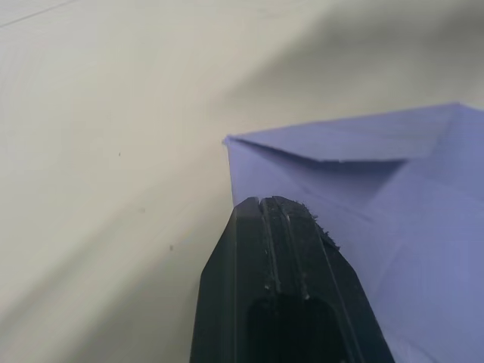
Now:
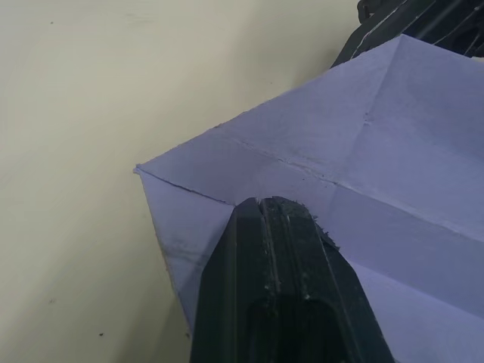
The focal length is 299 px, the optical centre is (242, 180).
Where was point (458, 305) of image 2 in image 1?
out of view
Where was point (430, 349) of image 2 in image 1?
out of view
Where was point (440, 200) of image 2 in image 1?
out of view
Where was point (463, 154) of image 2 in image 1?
out of view
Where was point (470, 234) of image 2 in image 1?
out of view
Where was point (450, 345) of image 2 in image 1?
out of view
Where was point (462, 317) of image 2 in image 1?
out of view
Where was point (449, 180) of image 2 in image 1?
out of view
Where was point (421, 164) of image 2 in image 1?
out of view
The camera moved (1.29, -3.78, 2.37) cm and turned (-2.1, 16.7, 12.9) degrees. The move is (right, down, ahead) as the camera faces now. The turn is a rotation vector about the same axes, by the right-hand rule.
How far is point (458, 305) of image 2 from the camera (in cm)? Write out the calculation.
In image 1: out of view, so can't triangulate
Estimated depth ~ 9.7 cm
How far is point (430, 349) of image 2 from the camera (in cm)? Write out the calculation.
In image 1: out of view, so can't triangulate
Estimated depth ~ 8.7 cm
